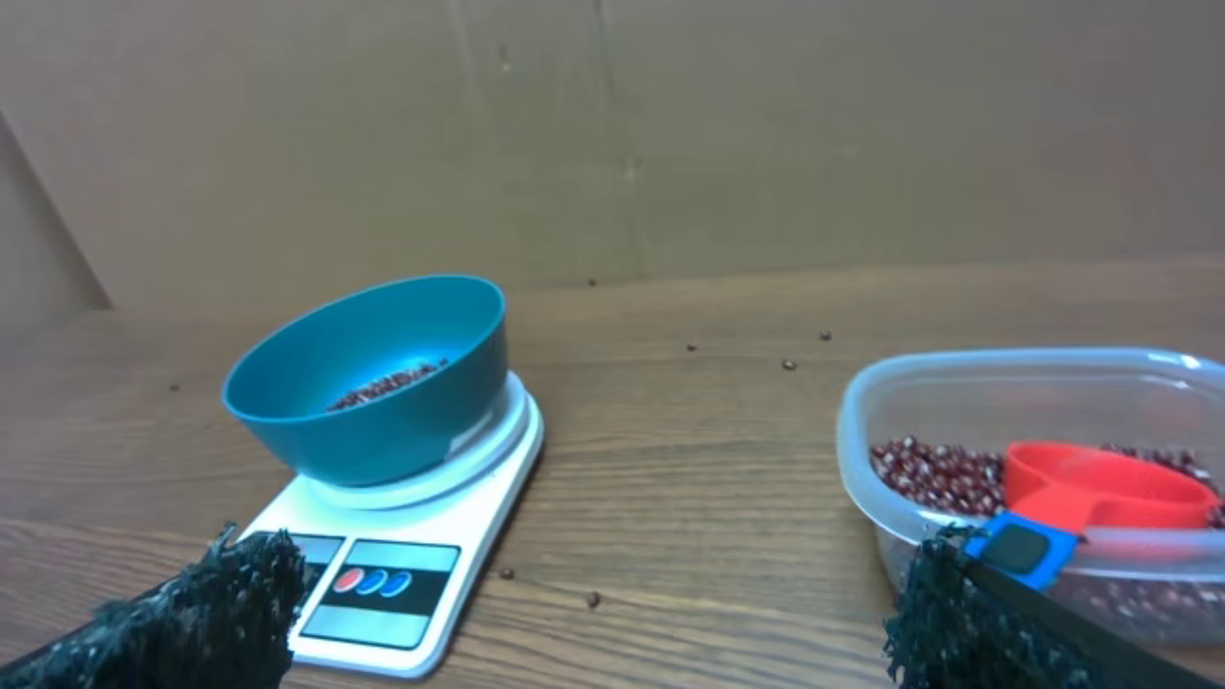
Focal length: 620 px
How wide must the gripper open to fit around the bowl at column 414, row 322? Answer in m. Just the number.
0.137
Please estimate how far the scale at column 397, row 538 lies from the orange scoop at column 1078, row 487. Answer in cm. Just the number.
30.9
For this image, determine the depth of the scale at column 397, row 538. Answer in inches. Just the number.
13.2
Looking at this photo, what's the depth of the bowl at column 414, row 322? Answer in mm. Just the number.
449
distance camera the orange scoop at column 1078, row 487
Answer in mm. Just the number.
222
